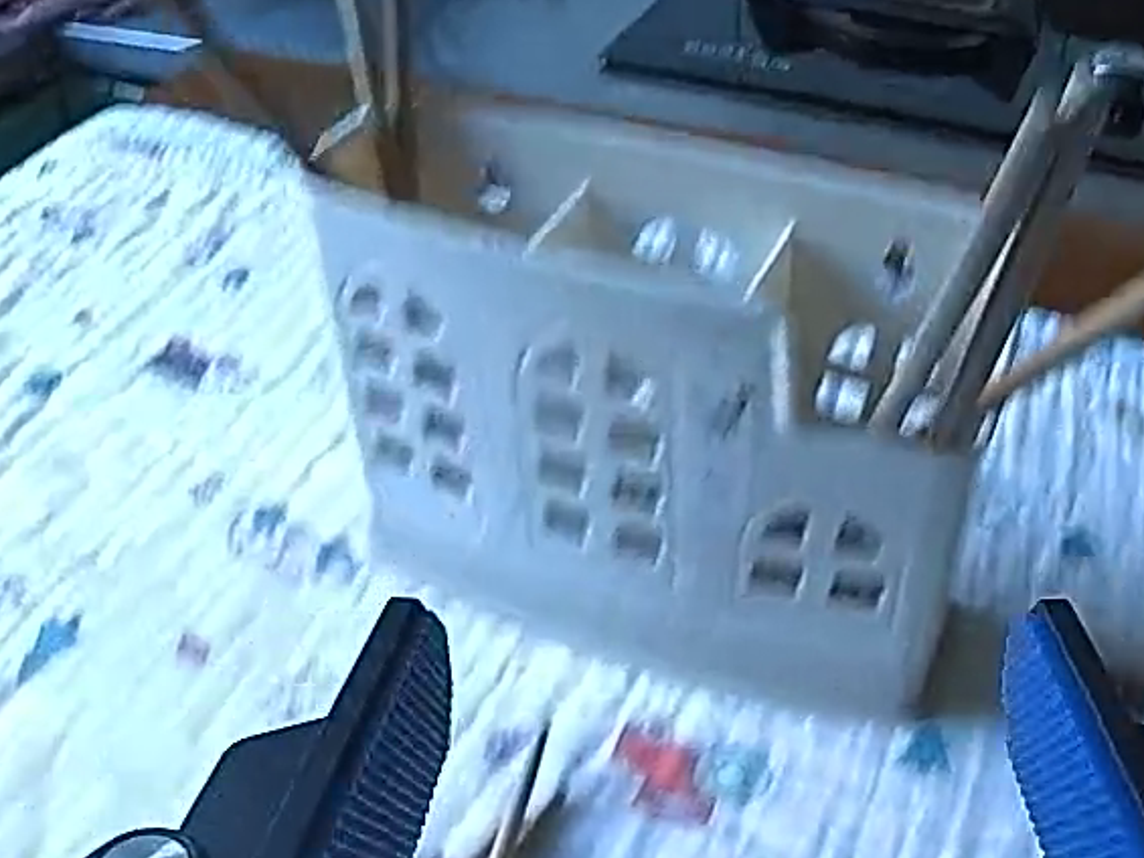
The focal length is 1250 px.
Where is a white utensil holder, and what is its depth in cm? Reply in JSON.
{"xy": [614, 349], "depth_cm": 30.7}
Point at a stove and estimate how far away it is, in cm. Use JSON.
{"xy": [906, 1], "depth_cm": 84.5}
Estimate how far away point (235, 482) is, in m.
0.432
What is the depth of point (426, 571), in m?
0.393
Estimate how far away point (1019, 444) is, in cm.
46.5
